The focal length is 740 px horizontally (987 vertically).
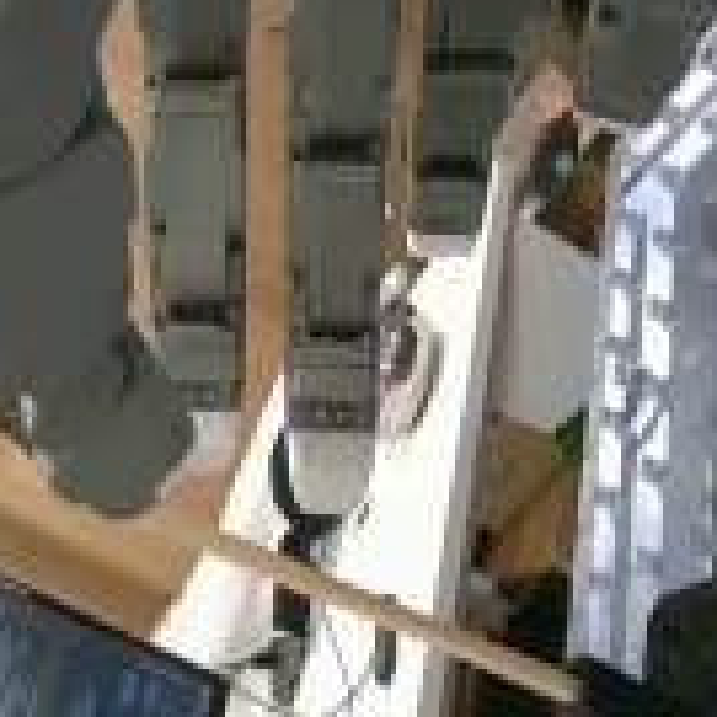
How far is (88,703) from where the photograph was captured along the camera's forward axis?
2.617 feet

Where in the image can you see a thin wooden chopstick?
(377, 612)

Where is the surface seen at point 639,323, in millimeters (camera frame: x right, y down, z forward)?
(109, -10, 295)

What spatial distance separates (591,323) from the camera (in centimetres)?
74.8

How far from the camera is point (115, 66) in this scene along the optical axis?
10.401ft

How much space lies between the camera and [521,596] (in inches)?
38.82

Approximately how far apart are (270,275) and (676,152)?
2.899m

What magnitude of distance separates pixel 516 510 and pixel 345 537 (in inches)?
51.74

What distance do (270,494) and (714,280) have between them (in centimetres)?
79.2

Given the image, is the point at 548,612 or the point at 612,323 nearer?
the point at 612,323

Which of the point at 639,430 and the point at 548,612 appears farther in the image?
the point at 548,612

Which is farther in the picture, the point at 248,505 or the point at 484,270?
the point at 248,505

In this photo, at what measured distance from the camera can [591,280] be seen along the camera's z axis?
0.757m

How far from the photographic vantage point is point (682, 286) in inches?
10.94

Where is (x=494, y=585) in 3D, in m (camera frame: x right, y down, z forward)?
(0.198, 0.251, 1.088)

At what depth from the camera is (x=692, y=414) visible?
0.826 ft

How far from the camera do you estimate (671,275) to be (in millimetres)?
286

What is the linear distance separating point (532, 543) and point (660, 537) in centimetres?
179.4
